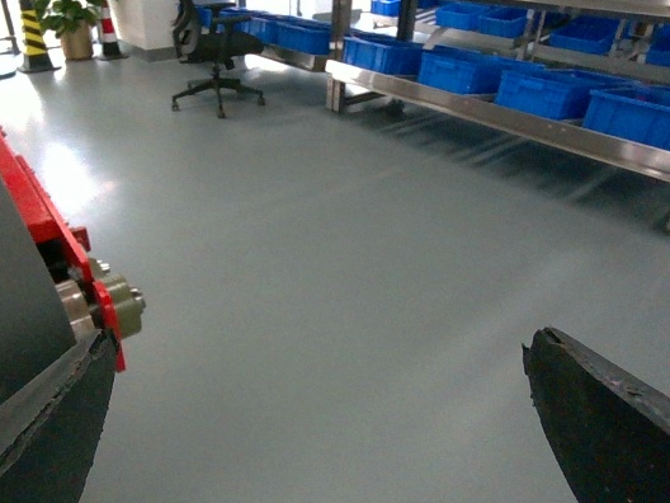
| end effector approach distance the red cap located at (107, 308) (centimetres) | 29.0 |
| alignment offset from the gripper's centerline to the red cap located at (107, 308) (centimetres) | 16.5 left, 23.0 down |
